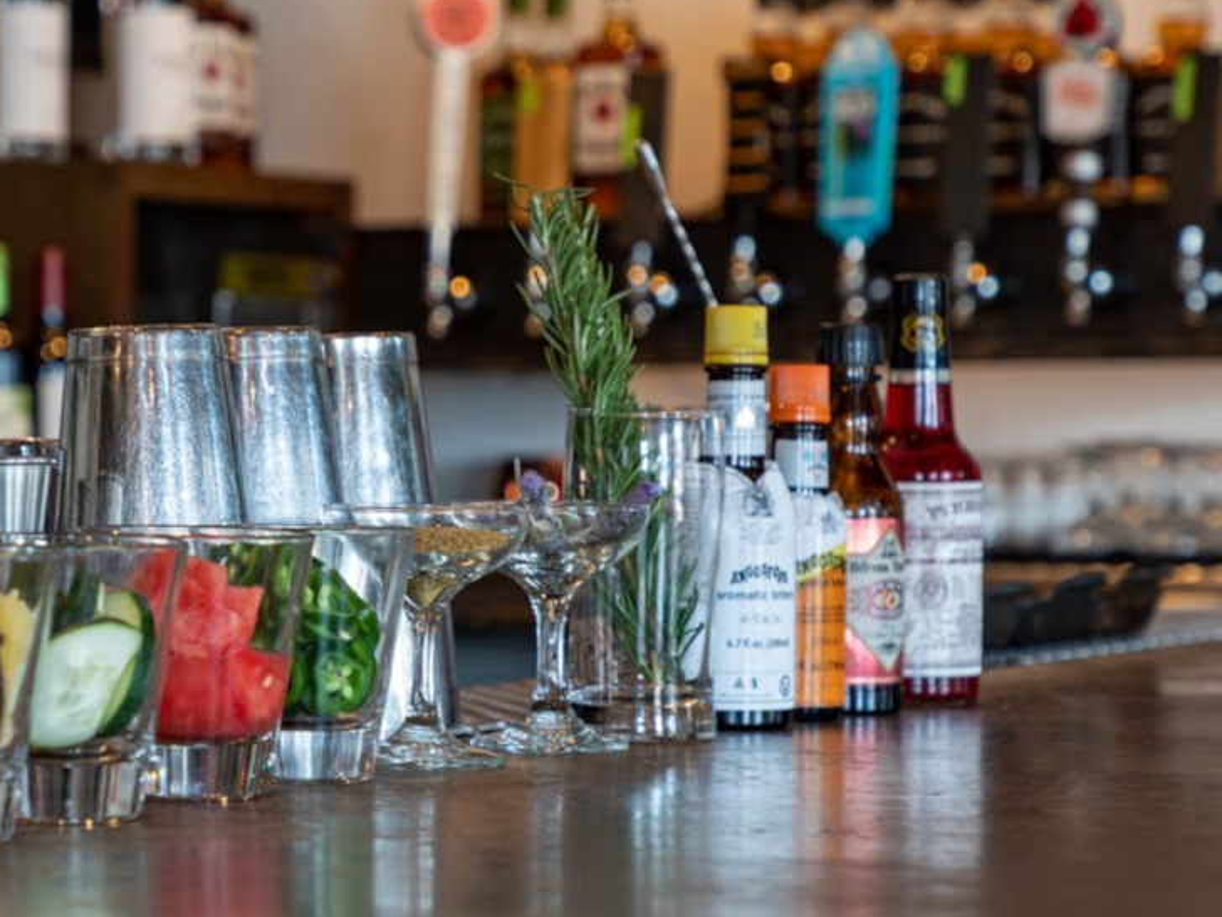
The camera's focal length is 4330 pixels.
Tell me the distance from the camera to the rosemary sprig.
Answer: 1.72m
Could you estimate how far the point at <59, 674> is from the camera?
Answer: 1.45m
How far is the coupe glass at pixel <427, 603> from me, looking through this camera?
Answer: 1.66m
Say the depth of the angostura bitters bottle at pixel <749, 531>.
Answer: 1.75m
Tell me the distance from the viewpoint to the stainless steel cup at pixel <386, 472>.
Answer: 1.77m
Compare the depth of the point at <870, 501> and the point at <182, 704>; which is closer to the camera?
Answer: The point at <182, 704>
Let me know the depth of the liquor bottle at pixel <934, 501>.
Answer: 1.86m
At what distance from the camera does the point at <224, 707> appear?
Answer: 1.54m
